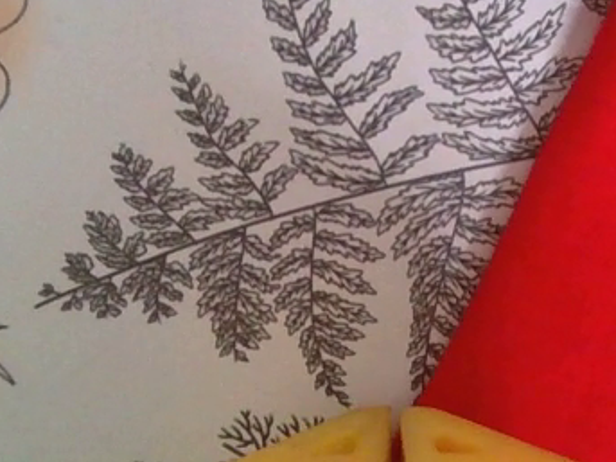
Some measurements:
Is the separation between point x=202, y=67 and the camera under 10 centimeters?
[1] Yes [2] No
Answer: 1
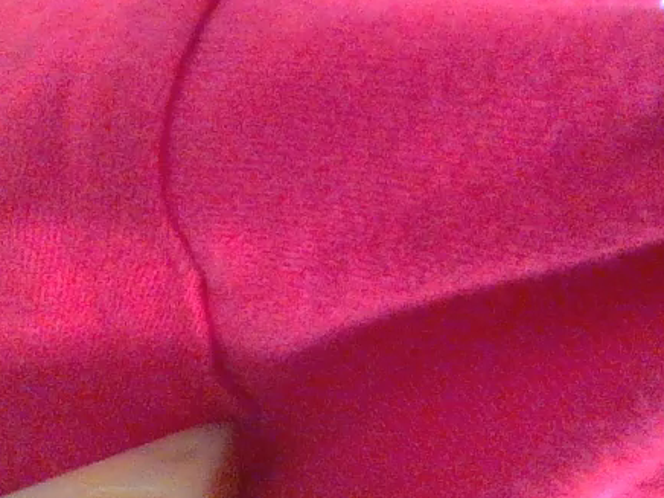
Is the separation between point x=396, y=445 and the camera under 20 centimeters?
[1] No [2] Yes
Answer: 2
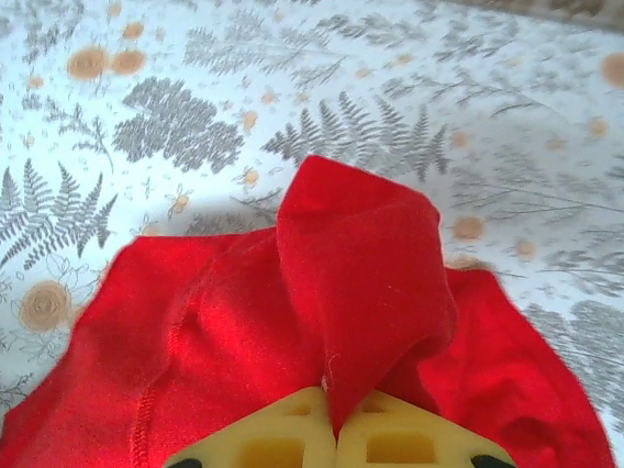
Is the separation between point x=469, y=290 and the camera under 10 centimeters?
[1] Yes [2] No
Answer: 2
